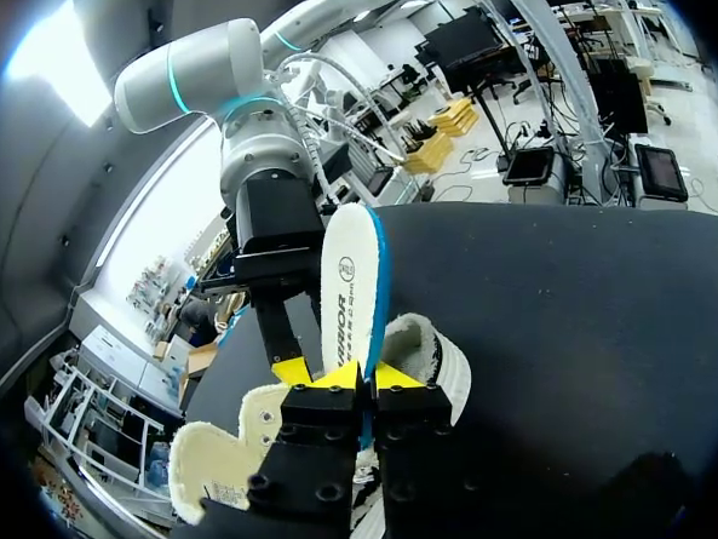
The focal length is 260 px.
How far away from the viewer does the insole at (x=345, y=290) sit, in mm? It's roughly 123 millimeters from the lens.
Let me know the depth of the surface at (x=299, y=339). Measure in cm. The depth is 34.0 centimeters.
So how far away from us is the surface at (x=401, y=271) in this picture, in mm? About 286 millimeters from the camera.
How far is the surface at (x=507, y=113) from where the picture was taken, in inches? 73.0 inches.
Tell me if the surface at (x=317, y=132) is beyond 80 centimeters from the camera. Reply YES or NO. YES
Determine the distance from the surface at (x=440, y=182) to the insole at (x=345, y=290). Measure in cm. Around 206.1 centimeters.
